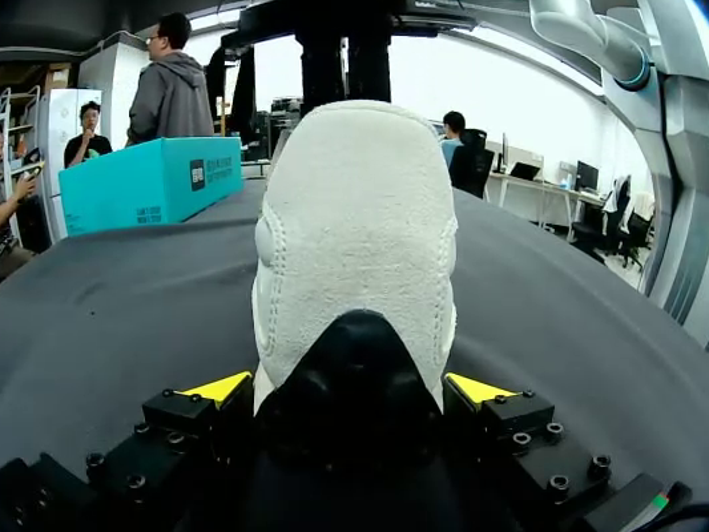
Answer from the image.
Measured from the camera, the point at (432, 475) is 8 cm away.
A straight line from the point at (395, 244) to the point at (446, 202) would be 2 cm long.
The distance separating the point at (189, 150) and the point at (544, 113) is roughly 426 cm.
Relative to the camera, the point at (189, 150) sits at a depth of 39 cm.
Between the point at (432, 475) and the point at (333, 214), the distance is 10 cm.
